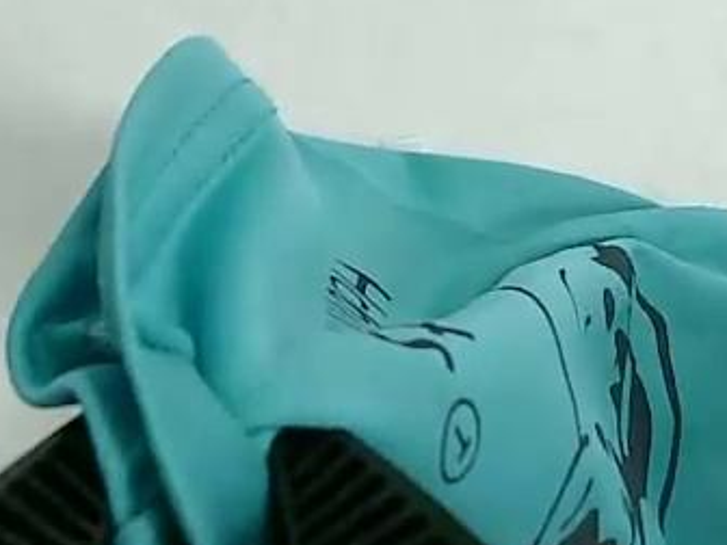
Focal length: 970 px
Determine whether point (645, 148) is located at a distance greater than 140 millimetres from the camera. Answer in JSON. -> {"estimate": true}
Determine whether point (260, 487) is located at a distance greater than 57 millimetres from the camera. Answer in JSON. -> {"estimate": true}
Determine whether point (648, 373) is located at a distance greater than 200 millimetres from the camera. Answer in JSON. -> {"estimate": true}
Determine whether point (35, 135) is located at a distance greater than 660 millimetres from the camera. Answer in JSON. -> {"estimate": false}
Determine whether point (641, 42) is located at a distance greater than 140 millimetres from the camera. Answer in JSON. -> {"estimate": true}
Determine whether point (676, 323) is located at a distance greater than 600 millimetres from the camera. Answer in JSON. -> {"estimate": false}
